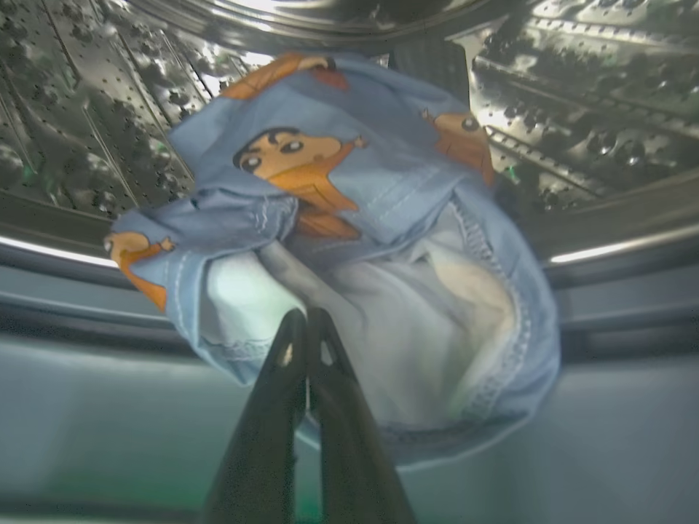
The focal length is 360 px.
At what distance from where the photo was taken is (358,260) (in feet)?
0.398

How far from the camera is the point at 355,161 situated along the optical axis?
118 millimetres

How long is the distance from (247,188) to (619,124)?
0.708ft

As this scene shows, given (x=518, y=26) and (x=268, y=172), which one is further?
(x=518, y=26)

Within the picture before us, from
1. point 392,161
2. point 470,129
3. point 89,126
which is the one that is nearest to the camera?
point 392,161

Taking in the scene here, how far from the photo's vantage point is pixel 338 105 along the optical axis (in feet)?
0.421

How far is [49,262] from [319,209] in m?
0.102

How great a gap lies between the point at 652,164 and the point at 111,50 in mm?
355

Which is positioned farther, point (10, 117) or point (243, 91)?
point (10, 117)

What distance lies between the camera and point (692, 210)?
101 millimetres

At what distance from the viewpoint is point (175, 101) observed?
26.2 cm

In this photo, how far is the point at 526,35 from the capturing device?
0.268 meters

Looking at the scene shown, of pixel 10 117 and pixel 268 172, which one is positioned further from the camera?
pixel 10 117

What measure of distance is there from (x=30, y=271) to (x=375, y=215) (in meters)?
0.125

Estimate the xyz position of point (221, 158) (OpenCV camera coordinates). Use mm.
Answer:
(-48, -39, 128)

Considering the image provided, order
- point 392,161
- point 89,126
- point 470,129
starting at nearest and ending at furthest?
point 392,161
point 470,129
point 89,126

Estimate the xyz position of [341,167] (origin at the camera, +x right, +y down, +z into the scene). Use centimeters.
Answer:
(-0.3, -3.2, 11.7)

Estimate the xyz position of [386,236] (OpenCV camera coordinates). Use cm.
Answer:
(1.2, -0.9, 11.9)

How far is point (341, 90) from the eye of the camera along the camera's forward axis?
0.451 feet

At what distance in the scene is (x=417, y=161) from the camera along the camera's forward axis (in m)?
0.116

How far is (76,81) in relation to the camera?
221 millimetres

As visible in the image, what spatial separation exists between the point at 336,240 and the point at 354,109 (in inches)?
1.93

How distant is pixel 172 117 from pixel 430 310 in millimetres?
253
